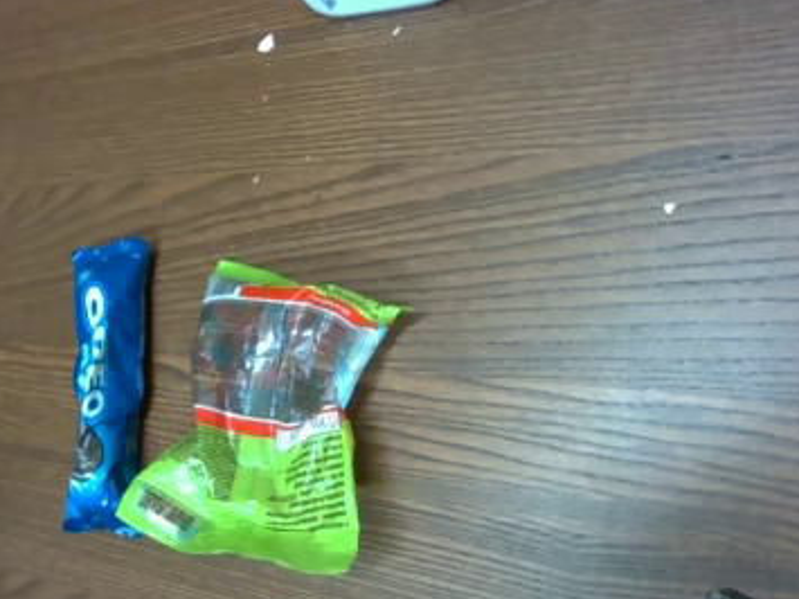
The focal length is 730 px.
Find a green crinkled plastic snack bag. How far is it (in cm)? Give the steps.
Position in the image: (244, 494)
Endpoints: (231, 553), (295, 282)
Span in pixels = √((295 - 231)² + (553 - 282)²) = 278 px
True span ≈ 15.1 cm
Distance = focal length · true span / span in pixels = 730 · 15.1 / 278 = 39.7 cm
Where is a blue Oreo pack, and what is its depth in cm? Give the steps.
Position in the image: (109, 269)
Endpoints: (102, 527), (111, 243)
Span in pixels = √((111 - 102)² + (527 - 243)²) = 284 px
True span ≈ 18.3 cm
Distance = focal length · true span / span in pixels = 730 · 18.3 / 284 = 47.0 cm
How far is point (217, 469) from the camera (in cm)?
40.0
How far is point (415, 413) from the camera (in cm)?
40.1
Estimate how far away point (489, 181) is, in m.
0.395
